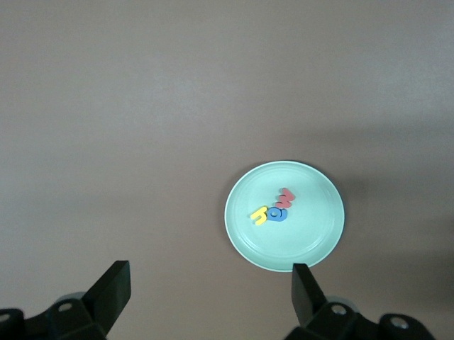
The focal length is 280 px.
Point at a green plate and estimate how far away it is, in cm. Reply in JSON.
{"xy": [306, 236], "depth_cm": 48.5}
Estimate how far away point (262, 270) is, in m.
0.516
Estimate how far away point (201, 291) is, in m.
0.540
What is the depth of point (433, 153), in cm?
43.8
